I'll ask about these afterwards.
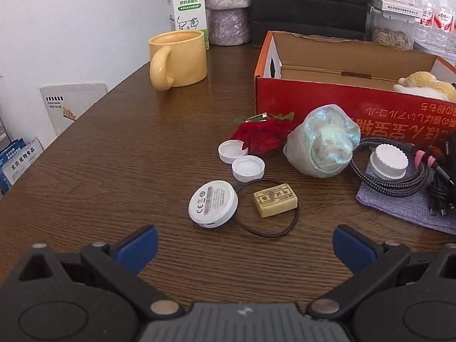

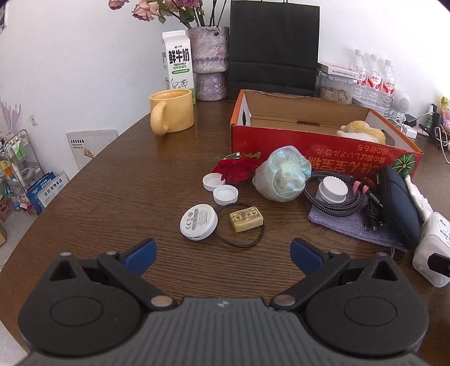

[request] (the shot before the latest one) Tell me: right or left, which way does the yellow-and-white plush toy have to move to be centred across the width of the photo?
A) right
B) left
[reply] B
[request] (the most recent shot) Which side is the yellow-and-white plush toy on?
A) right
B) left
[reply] A
